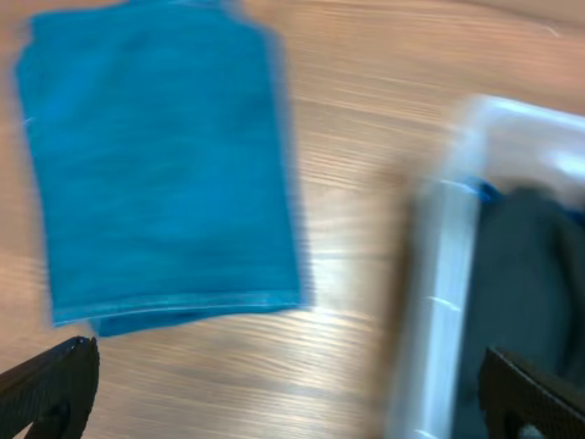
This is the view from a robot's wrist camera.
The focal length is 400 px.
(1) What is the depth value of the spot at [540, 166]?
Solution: The camera sees the spot at [540, 166] at a depth of 13.3 in.
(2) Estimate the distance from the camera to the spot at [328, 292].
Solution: From the lens, the spot at [328, 292] is about 15.2 in away.
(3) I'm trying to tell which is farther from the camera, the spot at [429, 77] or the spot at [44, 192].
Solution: Of the spot at [429, 77] and the spot at [44, 192], the one farther from the camera is the spot at [429, 77].
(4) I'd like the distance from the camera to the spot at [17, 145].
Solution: Looking through the camera, the spot at [17, 145] is about 15.1 in away.
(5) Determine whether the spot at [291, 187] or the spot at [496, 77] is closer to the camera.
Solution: Comparing the spot at [291, 187] and the spot at [496, 77], the smaller distance from the camera belongs to the spot at [291, 187].
